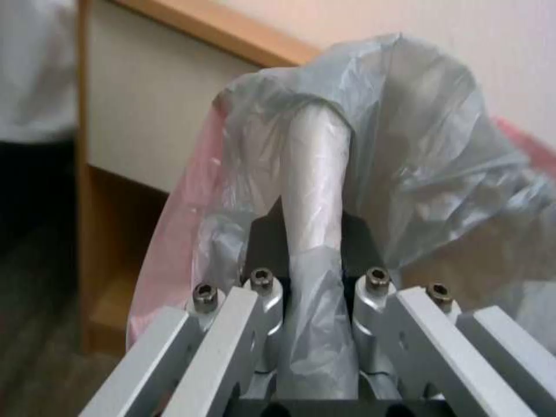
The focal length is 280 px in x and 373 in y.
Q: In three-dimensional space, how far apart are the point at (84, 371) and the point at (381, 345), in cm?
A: Approx. 55.2 cm
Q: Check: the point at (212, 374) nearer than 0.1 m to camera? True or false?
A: True
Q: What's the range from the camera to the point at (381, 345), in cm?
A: Approx. 9.2 cm
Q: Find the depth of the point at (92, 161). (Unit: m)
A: Approx. 0.358 m
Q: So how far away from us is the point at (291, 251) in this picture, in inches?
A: Approx. 4.3 in
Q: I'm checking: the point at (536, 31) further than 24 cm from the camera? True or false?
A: True
